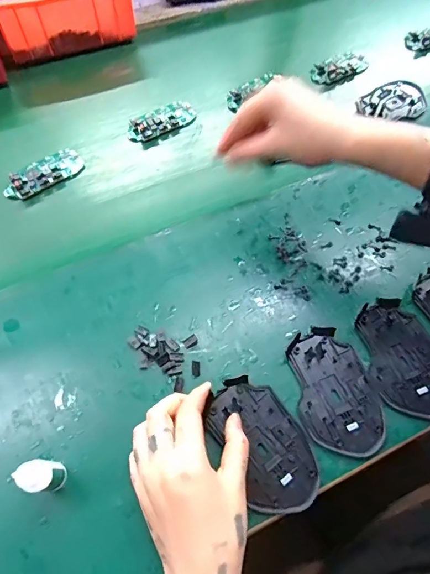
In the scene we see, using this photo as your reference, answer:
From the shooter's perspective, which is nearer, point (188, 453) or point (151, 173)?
point (188, 453)

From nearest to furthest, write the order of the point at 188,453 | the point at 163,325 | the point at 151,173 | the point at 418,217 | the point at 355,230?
the point at 188,453 < the point at 418,217 < the point at 163,325 < the point at 355,230 < the point at 151,173

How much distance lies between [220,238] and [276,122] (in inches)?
5.49

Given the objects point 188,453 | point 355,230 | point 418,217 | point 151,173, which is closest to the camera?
point 188,453

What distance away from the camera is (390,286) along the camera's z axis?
0.418 m

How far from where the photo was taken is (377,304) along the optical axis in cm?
40.5

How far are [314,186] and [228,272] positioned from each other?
0.163 m

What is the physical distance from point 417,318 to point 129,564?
34.6 centimetres

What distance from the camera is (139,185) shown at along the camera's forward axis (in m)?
0.492

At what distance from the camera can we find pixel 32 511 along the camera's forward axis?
0.315 metres

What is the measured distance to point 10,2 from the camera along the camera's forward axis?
52.6cm

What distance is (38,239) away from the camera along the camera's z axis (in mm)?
454

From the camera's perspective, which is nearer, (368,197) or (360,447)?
(360,447)

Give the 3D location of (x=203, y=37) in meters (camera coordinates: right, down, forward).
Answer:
(-0.020, -0.430, 0.675)

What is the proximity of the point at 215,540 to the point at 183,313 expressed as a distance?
0.199 meters

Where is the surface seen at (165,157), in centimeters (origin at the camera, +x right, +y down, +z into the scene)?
(-6.5, -17.1, 51.5)

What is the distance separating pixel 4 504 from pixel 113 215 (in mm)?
307

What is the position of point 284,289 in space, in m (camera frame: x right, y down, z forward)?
(0.074, 0.003, 0.415)

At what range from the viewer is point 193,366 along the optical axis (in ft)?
1.221

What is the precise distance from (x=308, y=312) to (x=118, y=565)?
27.4cm

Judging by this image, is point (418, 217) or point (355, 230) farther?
point (355, 230)

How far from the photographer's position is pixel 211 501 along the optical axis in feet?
0.915

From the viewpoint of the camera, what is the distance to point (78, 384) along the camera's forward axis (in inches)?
14.37
